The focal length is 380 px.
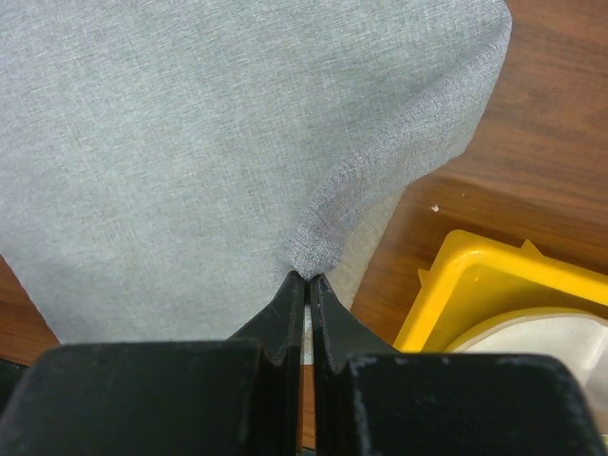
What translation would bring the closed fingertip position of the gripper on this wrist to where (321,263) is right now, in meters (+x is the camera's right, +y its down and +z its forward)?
(0.005, -0.007, -0.008)

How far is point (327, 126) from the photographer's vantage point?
0.254 metres

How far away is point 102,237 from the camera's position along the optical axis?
12.39 inches

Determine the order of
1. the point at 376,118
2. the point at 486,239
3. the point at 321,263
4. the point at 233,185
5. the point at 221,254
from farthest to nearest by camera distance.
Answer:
the point at 221,254, the point at 233,185, the point at 376,118, the point at 486,239, the point at 321,263

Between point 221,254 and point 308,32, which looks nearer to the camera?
point 308,32

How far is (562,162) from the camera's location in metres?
0.245

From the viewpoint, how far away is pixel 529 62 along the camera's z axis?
22.4 cm

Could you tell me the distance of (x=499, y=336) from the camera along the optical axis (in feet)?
0.853

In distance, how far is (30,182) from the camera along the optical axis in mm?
302

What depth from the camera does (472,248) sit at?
0.696 feet

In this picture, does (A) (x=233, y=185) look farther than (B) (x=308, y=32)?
Yes

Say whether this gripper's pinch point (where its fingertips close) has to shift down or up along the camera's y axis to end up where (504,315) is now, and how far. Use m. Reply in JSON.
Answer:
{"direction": "down", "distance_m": 0.040}

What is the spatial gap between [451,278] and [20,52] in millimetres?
329

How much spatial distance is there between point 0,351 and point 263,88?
39.6cm

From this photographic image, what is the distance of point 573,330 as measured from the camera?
253mm

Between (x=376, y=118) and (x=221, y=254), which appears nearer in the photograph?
(x=376, y=118)

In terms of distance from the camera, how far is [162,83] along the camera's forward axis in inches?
10.08

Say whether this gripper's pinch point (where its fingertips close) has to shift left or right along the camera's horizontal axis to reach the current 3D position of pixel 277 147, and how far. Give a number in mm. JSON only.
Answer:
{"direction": "left", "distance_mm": 22}

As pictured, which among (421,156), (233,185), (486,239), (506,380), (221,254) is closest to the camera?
(506,380)

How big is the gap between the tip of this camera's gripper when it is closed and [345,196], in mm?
38

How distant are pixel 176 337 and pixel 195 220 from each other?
0.410 ft

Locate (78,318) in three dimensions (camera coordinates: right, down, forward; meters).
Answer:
(-0.225, 0.082, 0.356)

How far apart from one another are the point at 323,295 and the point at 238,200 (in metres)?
0.186

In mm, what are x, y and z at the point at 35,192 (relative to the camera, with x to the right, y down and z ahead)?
(-228, -34, 305)

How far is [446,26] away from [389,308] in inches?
8.04

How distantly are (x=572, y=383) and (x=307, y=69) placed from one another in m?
0.242

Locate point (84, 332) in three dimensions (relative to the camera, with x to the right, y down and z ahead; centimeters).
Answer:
(-22.3, 9.7, 36.2)
